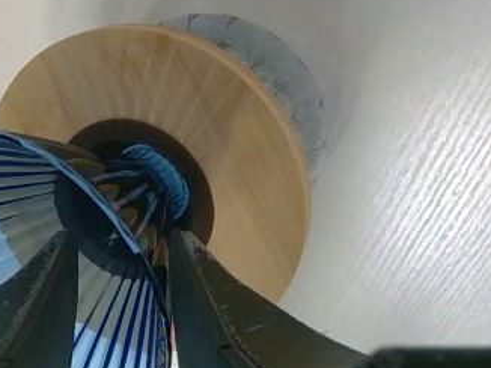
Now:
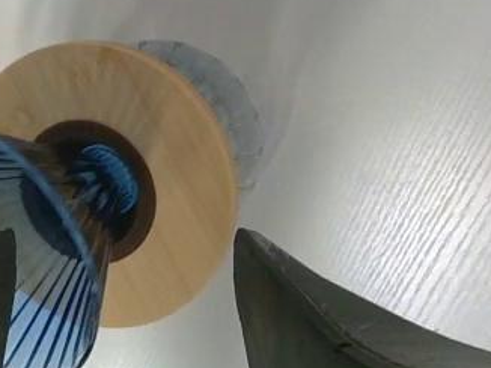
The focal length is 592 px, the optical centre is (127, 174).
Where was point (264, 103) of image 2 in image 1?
[329, 88]
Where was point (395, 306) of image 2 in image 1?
[466, 318]
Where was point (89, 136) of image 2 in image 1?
[136, 136]
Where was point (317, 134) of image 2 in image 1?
[389, 126]
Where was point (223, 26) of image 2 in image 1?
out of view
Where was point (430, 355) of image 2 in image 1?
on the gripper
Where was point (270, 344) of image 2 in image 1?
on the gripper
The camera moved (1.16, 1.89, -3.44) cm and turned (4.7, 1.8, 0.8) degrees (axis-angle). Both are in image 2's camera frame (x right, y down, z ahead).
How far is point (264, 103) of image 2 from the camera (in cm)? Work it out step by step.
Same point in image 1: (329, 88)
Lens distortion: small
Corrected for the turn = (329, 88) rotated by (-4.7, -1.8, -0.8) degrees = (306, 135)
Parallax in x = 306 - 264 = 42 px
Pixels from centre = 306 - 127 = 179 px
Depth = (focal length * move right - pixels from centre * move ahead) / parallax = (592 * 1.16 - 179 * (-3.44)) / 42 = (686.72 - (-615.76)) / 42 = 1302.48 / 42 = 31.0 cm
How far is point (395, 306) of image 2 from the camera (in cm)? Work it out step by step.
Same point in image 1: (466, 318)
Lens distortion: too large to triangulate
Depth: about 31.1 cm
